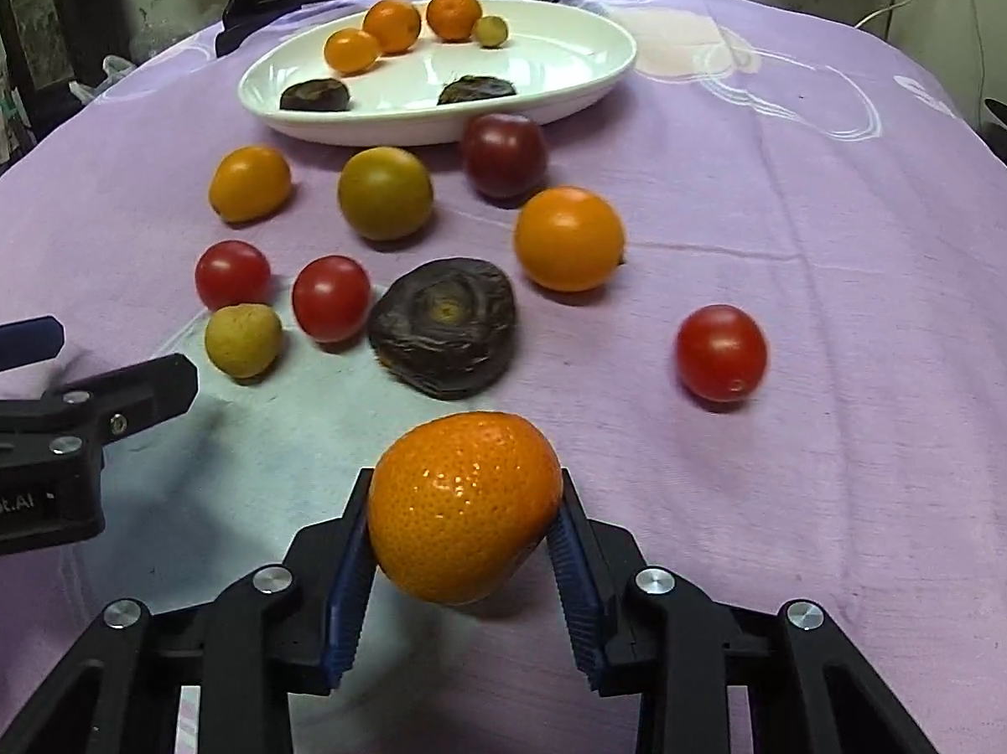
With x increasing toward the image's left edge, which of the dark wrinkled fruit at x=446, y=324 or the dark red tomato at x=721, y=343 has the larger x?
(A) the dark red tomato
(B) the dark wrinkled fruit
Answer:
B
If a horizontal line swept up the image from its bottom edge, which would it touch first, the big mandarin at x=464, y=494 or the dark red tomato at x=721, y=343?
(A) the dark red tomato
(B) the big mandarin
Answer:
B
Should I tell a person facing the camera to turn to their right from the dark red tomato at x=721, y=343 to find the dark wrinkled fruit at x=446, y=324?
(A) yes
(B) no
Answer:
A
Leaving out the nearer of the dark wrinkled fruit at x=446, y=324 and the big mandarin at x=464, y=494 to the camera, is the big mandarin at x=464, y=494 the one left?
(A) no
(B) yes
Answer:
A
